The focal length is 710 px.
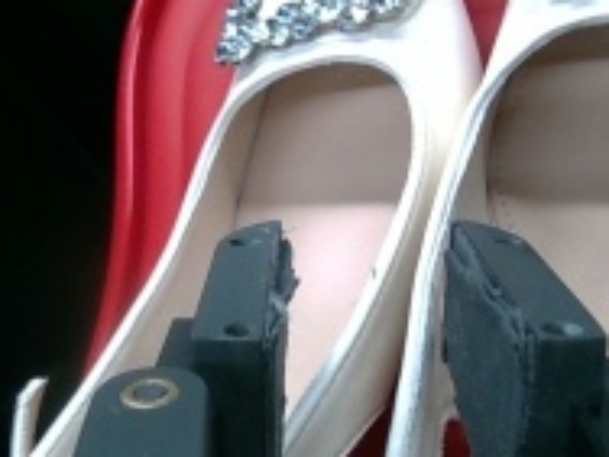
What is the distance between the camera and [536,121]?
0.162 meters

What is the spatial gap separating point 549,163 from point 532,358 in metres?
0.098

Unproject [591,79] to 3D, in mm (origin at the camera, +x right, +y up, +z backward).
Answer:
(64, 33, -156)

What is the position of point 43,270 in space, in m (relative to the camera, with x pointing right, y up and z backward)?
(-0.469, -0.076, -1.268)

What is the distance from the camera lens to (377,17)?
165 millimetres

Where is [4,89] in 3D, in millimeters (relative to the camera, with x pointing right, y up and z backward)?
(-507, 236, -1197)

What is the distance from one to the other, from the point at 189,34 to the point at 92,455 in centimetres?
21.5

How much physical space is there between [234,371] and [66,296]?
51.33 inches

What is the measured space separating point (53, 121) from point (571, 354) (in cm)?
130.0

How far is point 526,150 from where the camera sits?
0.536ft

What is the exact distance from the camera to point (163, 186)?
0.250 metres

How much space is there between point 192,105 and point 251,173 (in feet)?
0.212

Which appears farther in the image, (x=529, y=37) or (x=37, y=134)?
(x=37, y=134)

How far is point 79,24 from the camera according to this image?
1240mm

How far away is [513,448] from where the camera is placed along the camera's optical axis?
0.077 metres

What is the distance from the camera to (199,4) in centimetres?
25.7

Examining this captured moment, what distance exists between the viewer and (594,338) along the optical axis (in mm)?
72

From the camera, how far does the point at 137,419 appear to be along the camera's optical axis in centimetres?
6.7
